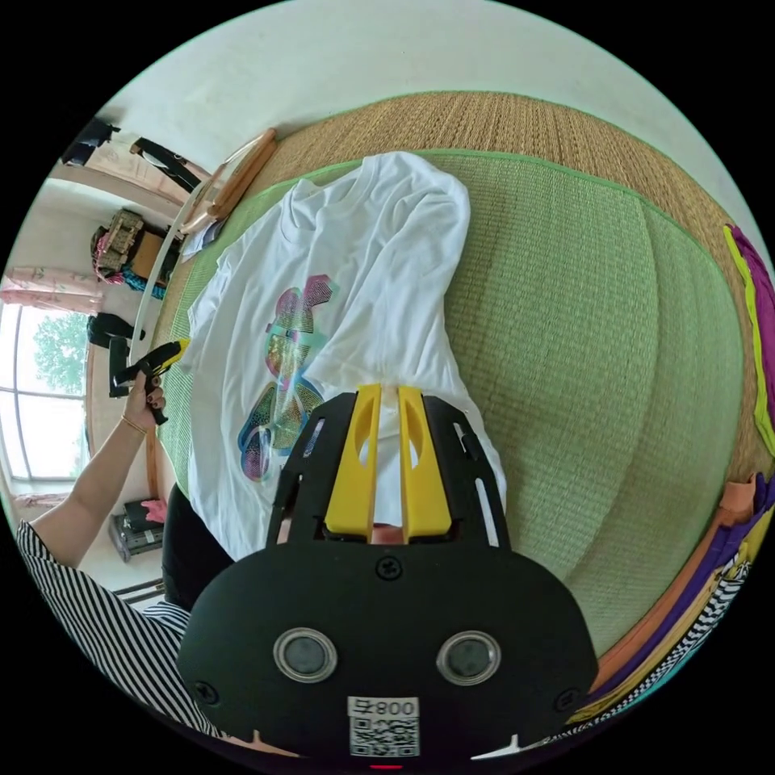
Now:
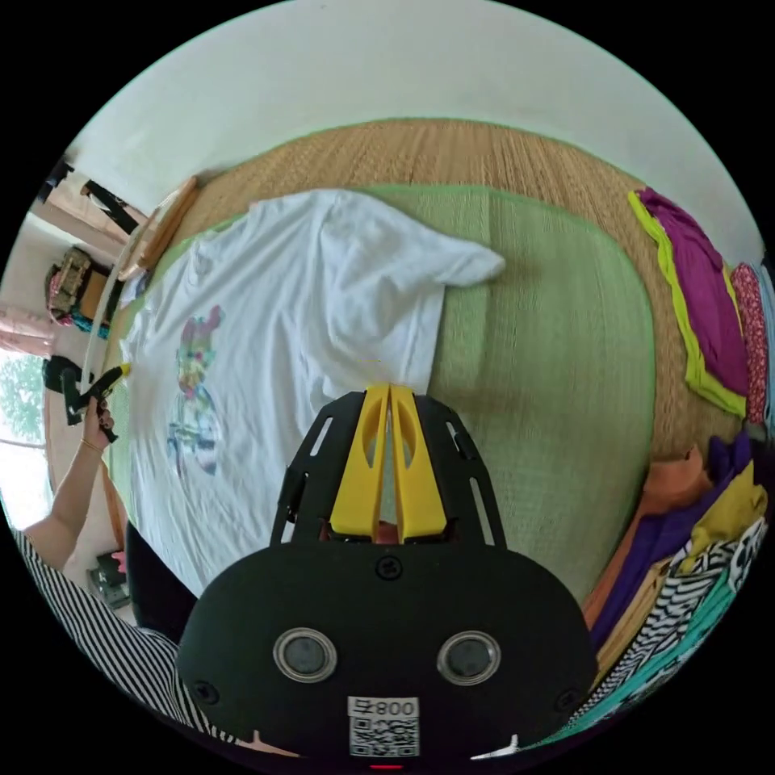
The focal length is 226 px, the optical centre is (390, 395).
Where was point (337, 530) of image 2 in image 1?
on the gripper
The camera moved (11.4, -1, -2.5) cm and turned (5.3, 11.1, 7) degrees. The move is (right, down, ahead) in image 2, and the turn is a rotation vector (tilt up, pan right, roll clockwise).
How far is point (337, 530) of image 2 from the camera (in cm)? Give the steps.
In image 1: it moves with the camera, so can't triangulate
Depth by eye ≈ 5.8 cm
